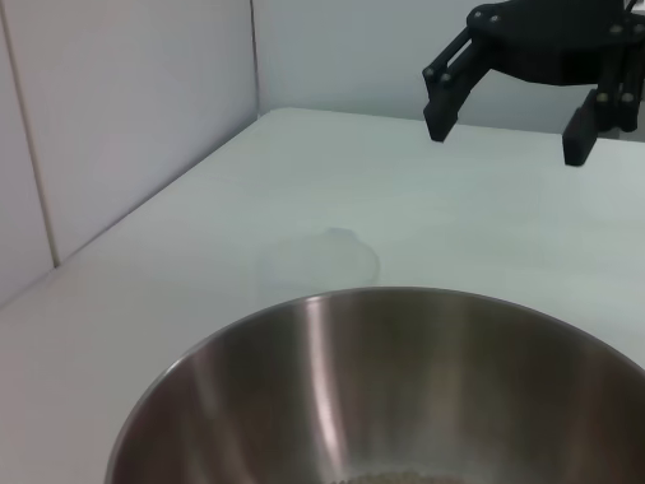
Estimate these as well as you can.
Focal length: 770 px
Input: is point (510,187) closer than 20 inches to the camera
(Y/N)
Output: N
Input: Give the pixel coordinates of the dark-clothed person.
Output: dark-clothed person not visible
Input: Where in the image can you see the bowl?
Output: (326,415)
